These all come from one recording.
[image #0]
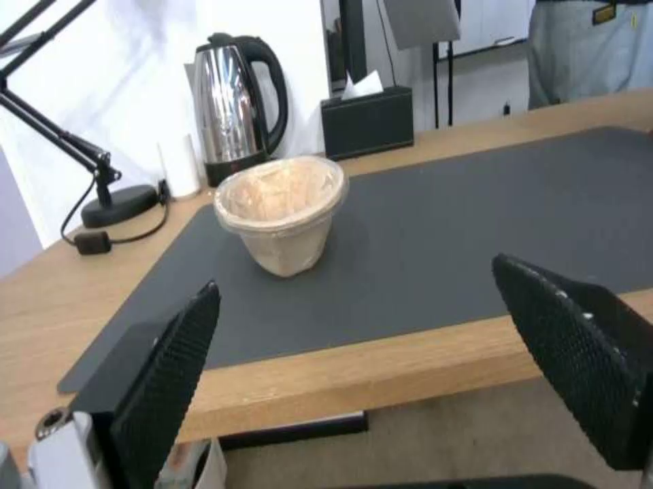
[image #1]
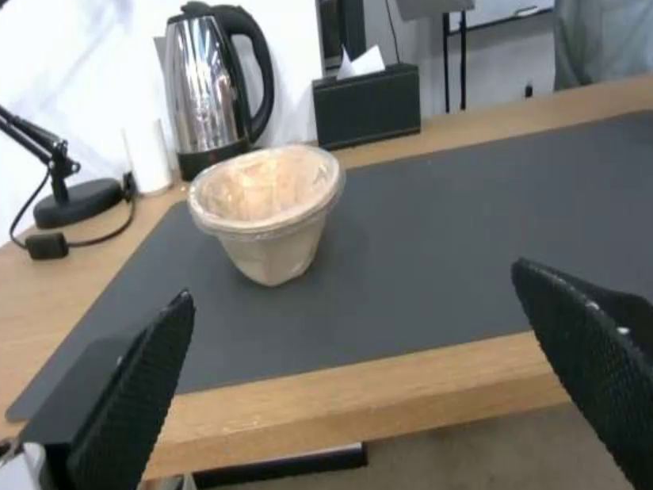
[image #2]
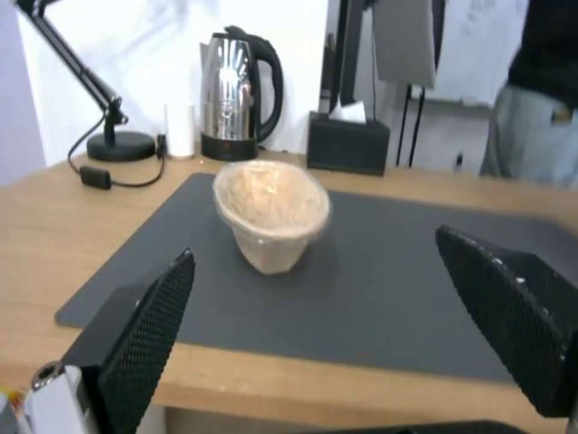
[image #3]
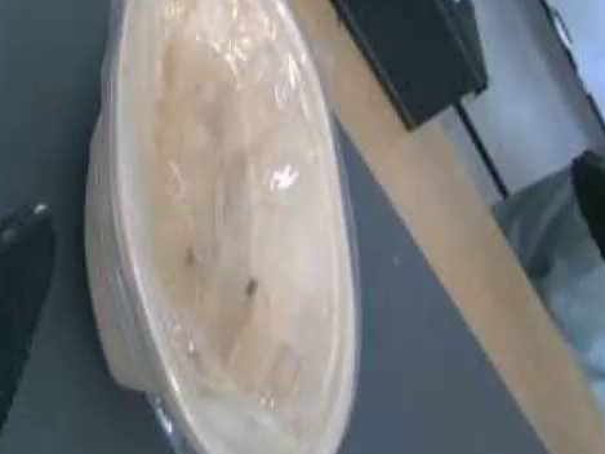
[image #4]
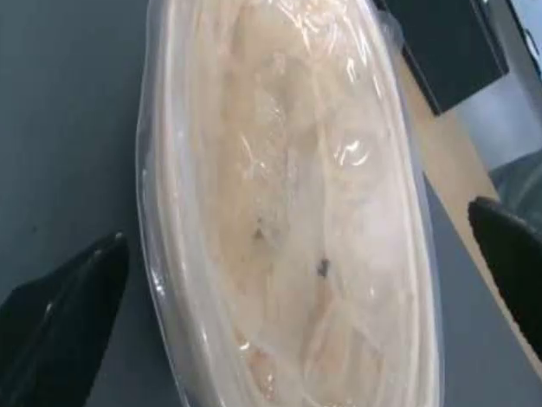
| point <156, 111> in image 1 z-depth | 831 mm. |
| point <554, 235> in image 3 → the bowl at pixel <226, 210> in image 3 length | 1075 mm. |
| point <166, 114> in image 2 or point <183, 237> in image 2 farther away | Point <166, 114> in image 2. |
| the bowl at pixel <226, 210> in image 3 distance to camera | 301 mm. |
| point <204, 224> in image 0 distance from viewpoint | 549 mm. |
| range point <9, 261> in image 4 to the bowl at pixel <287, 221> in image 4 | 105 mm. |
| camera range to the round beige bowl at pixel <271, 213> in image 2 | 440 mm. |
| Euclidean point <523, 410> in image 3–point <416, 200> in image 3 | 211 mm. |
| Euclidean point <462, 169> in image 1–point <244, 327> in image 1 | 351 mm. |
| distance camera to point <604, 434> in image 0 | 77 mm. |
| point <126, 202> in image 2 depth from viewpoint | 492 mm. |
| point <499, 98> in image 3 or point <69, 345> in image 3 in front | Point <69, 345> in image 3. |
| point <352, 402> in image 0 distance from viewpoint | 227 mm. |
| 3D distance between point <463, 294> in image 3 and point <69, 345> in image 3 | 484 mm. |
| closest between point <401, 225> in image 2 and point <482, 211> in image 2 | Point <401, 225> in image 2. |
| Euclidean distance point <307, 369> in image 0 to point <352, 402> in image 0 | 38 mm. |
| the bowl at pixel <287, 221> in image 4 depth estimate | 185 mm. |
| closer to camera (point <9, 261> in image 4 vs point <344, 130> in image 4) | Point <9, 261> in image 4. |
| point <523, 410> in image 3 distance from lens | 692 mm. |
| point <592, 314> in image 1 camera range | 89 mm. |
